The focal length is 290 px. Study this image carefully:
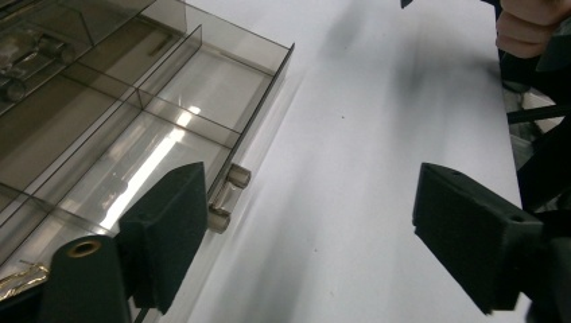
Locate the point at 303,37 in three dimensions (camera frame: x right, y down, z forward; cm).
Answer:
(1.6, -10.8, 25.2)

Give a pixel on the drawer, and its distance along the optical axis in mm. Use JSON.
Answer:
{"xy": [169, 115], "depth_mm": 180}

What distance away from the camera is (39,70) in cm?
11.5

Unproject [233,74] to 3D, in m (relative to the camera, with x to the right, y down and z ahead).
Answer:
(-0.037, -0.063, 0.211)

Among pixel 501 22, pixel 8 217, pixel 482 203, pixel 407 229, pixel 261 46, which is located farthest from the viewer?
pixel 501 22

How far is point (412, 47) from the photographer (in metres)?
0.281

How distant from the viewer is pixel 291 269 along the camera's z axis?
14.8cm

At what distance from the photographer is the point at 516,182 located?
21.7 centimetres

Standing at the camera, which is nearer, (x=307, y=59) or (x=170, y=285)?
(x=170, y=285)

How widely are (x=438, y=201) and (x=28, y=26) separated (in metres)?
0.159

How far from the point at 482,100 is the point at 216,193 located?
0.834 feet

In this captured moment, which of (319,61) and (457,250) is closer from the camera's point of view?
(457,250)

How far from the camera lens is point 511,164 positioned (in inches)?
8.86

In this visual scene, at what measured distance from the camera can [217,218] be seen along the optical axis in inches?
5.28

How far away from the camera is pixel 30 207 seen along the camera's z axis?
0.447ft

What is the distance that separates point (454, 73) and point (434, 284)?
20.4cm

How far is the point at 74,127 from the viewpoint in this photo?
0.531ft

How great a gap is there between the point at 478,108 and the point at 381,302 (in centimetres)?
19.9
